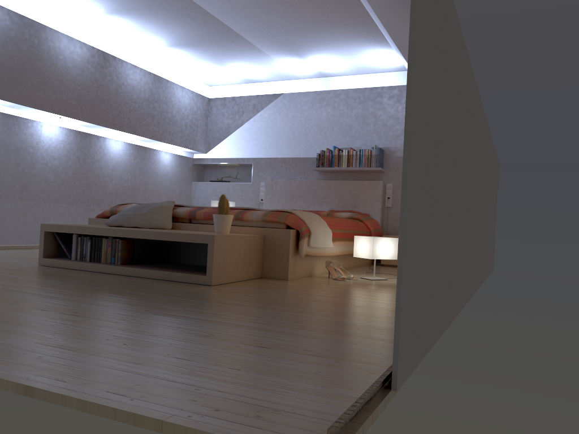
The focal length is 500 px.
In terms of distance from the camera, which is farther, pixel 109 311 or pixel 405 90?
pixel 405 90

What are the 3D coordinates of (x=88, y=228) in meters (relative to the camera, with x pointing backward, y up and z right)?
(-3.44, -0.08, -1.38)

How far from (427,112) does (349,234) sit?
10.2 ft

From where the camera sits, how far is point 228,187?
7282 mm

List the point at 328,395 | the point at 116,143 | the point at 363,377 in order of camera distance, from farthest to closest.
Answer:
the point at 116,143 > the point at 363,377 > the point at 328,395

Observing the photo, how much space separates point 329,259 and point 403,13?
2063 millimetres

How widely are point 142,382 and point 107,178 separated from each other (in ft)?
17.1

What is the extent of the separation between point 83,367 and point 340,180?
17.6 feet

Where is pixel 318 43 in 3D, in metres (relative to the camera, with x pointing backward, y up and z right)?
(-5.48, 1.89, 0.31)

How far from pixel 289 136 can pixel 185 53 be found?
175 centimetres

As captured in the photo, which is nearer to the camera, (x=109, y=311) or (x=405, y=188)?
(x=405, y=188)

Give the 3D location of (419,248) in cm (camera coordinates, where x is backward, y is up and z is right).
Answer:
(-142, -9, 37)

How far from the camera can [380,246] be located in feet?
12.5

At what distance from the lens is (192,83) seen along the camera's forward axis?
7077mm

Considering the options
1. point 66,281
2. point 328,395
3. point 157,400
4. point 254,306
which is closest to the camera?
point 157,400

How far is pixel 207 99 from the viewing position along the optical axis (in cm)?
742

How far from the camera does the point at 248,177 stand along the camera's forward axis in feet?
24.6

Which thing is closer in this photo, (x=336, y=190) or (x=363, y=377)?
(x=363, y=377)

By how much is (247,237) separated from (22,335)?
1900 mm

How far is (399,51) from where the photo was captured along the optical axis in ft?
16.7

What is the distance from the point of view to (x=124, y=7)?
480 cm

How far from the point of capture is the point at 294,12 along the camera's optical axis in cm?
471

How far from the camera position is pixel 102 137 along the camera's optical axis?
5904 millimetres
